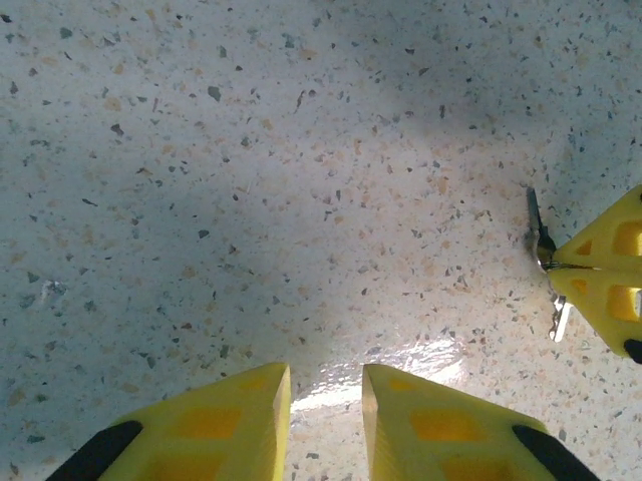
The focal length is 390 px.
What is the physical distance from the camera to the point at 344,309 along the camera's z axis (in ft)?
0.406

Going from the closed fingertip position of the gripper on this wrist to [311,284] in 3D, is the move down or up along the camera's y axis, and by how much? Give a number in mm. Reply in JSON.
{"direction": "up", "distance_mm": 21}

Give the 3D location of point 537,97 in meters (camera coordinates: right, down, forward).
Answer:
(0.078, -0.051, 0.139)

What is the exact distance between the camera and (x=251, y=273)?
0.378 ft

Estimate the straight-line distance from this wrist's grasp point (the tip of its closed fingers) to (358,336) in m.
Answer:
0.034

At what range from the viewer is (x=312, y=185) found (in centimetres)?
11.9

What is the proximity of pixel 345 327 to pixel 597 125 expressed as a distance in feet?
0.403

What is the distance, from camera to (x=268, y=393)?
7.3 cm

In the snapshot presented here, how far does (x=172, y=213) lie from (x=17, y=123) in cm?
4.3

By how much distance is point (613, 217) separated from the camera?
4.59 inches

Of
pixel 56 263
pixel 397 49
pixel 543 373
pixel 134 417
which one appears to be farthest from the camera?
pixel 543 373

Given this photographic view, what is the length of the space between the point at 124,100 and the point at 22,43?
0.026m

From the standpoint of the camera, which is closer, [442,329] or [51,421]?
[51,421]

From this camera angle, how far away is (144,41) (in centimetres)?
10.5

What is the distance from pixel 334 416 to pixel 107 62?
0.122 meters

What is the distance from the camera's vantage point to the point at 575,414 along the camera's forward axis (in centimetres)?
15.1

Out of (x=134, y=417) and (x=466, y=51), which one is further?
(x=466, y=51)

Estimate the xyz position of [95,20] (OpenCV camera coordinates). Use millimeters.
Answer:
(-59, -58, 101)

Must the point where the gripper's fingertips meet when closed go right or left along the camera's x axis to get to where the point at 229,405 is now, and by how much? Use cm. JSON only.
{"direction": "left", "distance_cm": 1.8}

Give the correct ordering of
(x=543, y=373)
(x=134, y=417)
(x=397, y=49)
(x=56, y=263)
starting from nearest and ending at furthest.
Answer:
1. (x=134, y=417)
2. (x=56, y=263)
3. (x=397, y=49)
4. (x=543, y=373)

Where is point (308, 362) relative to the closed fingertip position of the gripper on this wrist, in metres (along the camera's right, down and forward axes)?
(-0.005, 0.004, 0.028)

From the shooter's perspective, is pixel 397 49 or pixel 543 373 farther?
pixel 543 373

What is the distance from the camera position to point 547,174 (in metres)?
0.142

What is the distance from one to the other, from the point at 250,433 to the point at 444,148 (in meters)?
0.106

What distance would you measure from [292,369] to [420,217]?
0.064m

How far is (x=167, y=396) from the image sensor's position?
0.364ft

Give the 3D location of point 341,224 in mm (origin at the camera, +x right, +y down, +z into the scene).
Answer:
(6, -5, 122)
